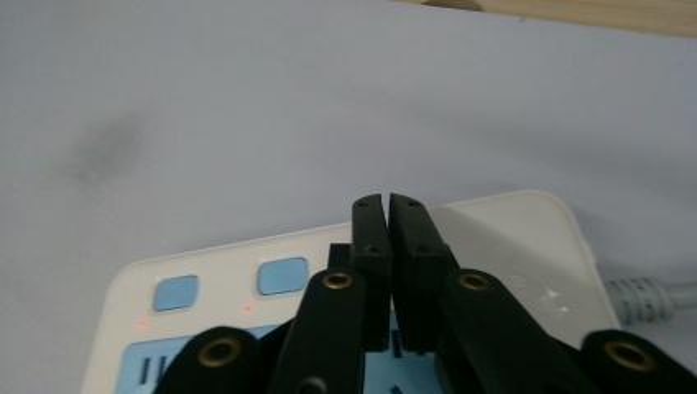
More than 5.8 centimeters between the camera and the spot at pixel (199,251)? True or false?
true

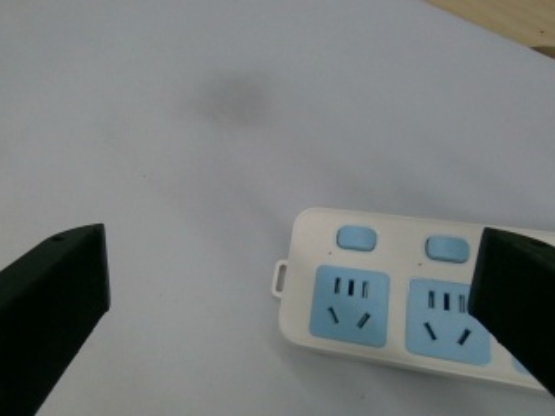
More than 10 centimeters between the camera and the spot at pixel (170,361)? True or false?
true

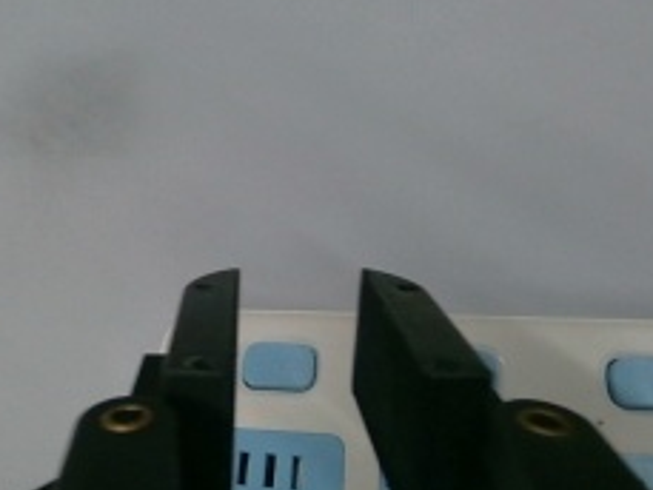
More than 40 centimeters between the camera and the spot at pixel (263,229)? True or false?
false

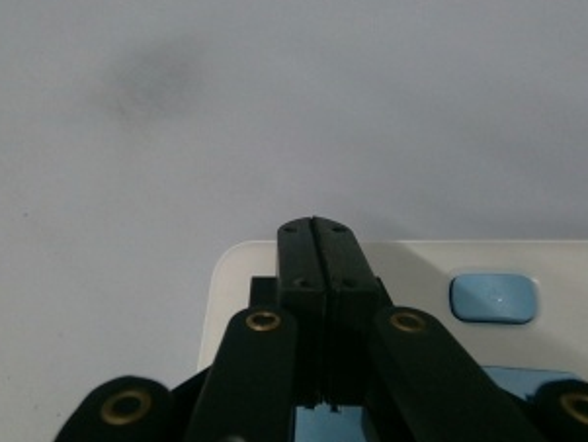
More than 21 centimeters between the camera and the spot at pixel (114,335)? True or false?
false

